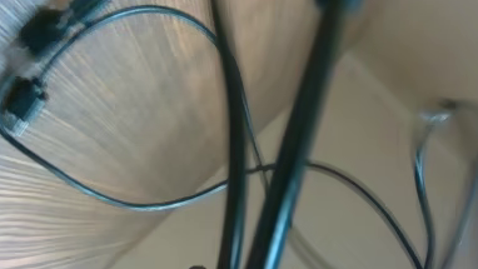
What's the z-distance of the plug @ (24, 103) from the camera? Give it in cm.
19.8 centimeters.

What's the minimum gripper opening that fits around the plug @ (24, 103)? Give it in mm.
16 millimeters.

